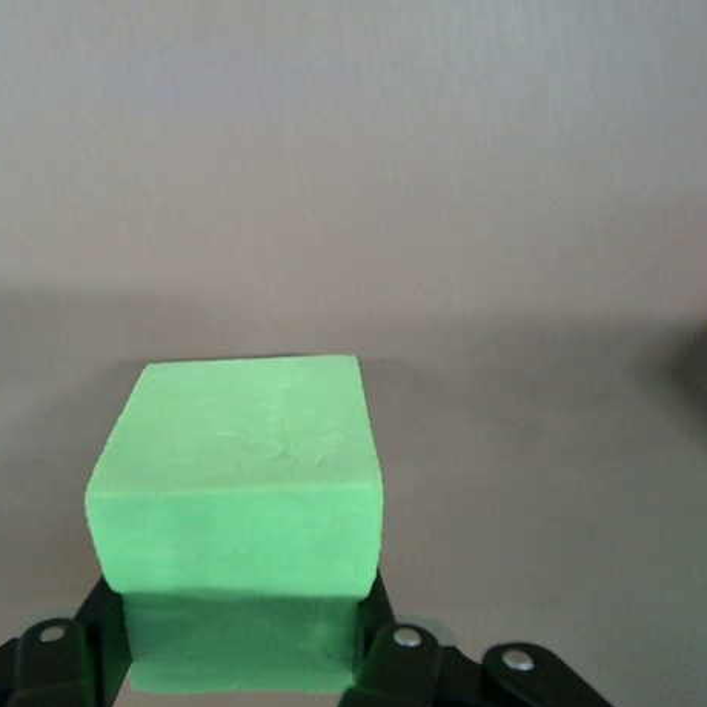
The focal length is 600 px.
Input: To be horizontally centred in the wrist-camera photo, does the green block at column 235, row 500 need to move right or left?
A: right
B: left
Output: A
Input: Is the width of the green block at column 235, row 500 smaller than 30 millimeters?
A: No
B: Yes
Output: A
